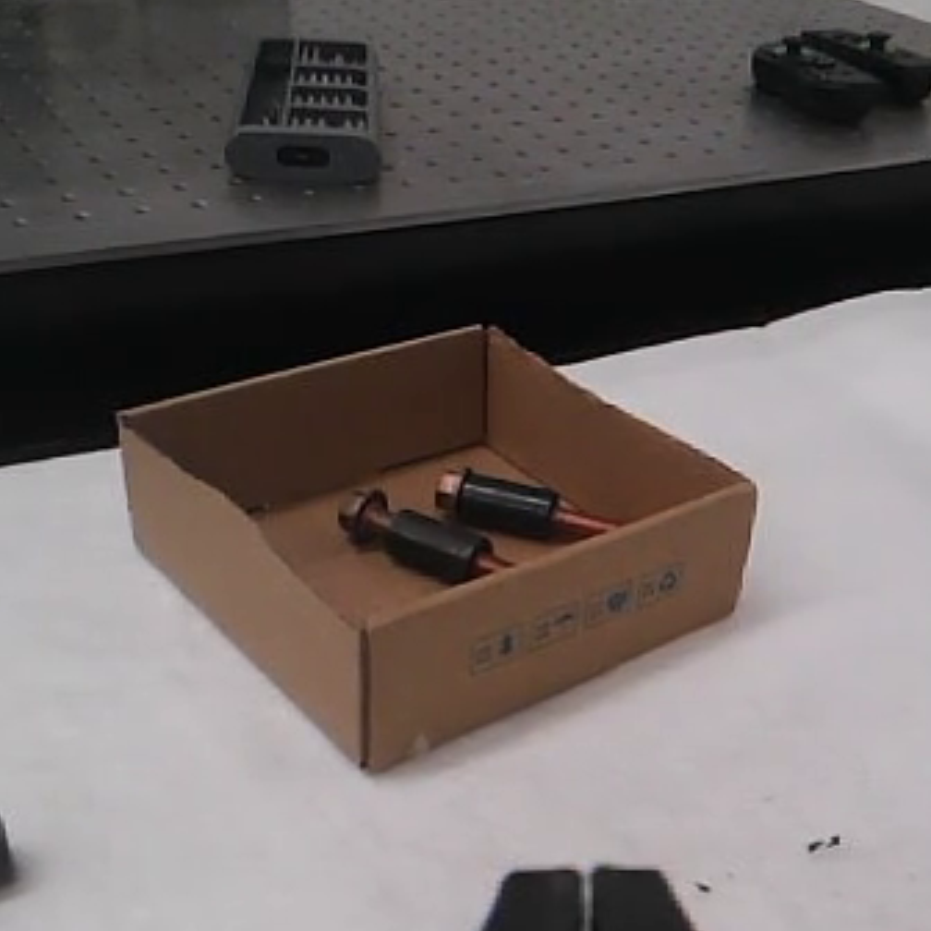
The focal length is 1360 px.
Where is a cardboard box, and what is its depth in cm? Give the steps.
Pixel: (544, 616)
Edges: (194, 606), (734, 471)
Size in the image = sqrt((734 - 194)^2 + (606 - 471)^2) = 557 px
Physical size ≈ 17.8 cm
Distance = focal length * physical size / size in the image = 1360 * 17.8 / 557 = 43.5 cm
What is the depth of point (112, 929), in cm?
32.6
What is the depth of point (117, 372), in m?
0.56
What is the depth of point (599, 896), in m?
0.11
